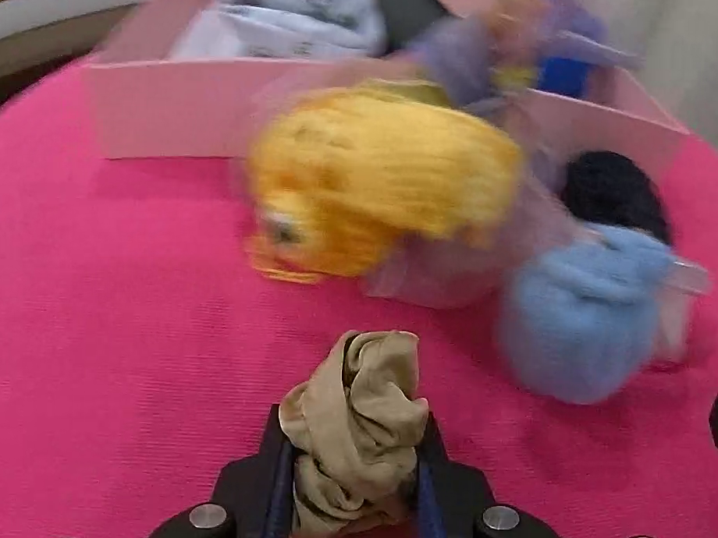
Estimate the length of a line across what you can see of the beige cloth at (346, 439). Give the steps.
True span ≈ 2.8 cm
Edge pixels: (294, 445), (423, 432)
Span in the image = √((423 - 294)² + (445 - 432)²) = 130 px
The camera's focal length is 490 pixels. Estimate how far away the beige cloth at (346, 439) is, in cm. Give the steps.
Distance from the camera = focal length · true span / span in the image = 490 · 2.8 / 130 = 10.6 cm
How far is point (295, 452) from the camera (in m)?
0.105
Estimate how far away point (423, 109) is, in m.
0.124
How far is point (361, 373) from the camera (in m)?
0.105
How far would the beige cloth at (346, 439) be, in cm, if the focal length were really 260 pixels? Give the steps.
Distance from the camera = focal length · true span / span in the image = 260 · 2.8 / 130 = 5.6 cm
